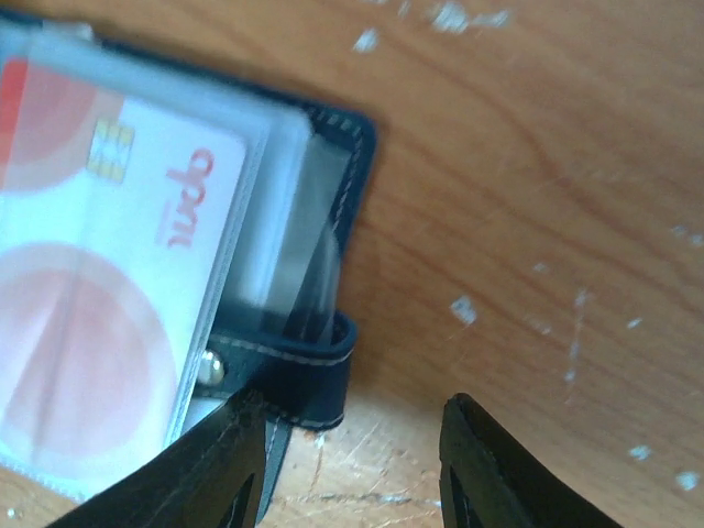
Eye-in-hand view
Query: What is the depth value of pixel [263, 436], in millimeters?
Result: 95 millimeters
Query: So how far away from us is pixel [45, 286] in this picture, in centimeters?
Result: 8.7 centimeters
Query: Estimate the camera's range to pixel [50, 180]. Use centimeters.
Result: 8.4 centimeters
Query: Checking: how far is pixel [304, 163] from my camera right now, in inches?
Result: 3.4 inches
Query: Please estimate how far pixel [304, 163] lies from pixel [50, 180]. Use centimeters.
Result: 5.1 centimeters
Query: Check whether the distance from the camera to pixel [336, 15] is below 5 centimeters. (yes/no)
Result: No
